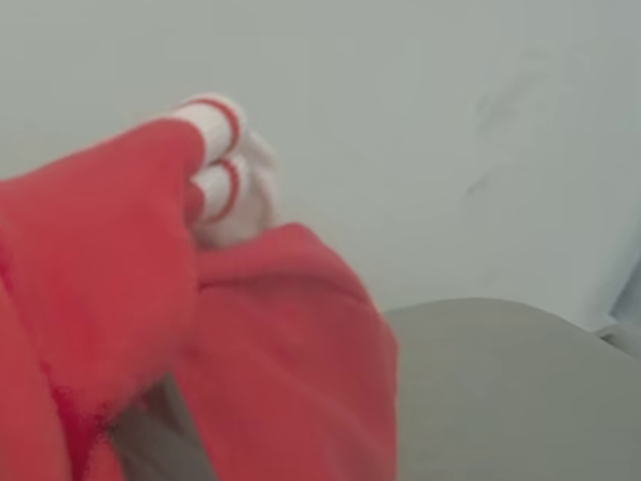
Prompt: Find the distance between the spot at [581, 100] and the spot at [194, 29]. (in centimeters) No need to be exact.
Response: 49

Prompt: Estimate the distance between the camera and the spot at [302, 60]. (in centimeters) No need to be exact.
Response: 59

Prompt: Hey, which is nearer the camera, the spot at [194, 29] or the spot at [517, 48]?
Response: spot at [194, 29]

